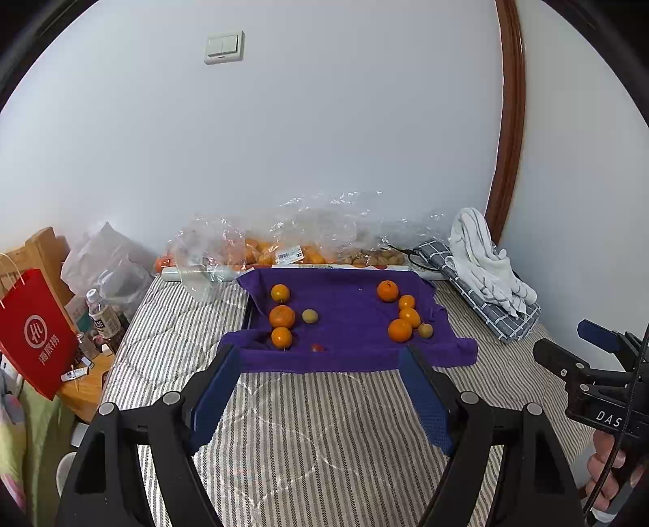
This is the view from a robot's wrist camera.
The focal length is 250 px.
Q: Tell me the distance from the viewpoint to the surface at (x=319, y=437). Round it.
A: about 0.25 meters
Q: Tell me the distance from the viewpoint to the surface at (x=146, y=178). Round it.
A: about 0.47 meters
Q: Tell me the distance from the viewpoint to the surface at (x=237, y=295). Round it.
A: about 0.46 meters
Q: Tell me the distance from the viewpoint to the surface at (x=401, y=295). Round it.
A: about 0.48 meters
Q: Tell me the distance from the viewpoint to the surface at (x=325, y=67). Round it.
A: about 0.40 meters
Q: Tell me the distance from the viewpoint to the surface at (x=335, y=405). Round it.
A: about 0.29 meters
